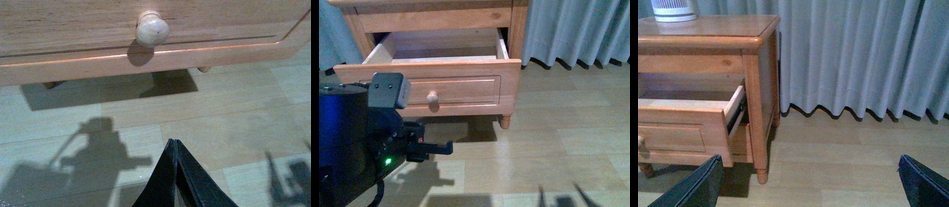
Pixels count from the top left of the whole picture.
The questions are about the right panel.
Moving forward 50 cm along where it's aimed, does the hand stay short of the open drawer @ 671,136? no
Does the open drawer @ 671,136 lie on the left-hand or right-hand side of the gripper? left
